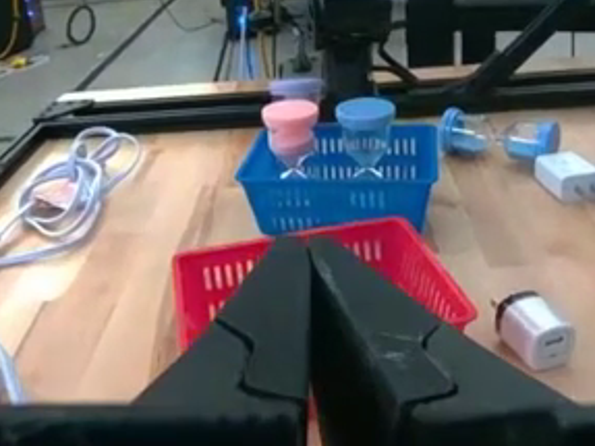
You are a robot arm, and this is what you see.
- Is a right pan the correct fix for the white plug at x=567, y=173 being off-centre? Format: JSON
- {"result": "yes"}
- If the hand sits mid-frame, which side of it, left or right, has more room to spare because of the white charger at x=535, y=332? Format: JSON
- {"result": "left"}
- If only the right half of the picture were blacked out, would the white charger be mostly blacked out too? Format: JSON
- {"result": "yes"}
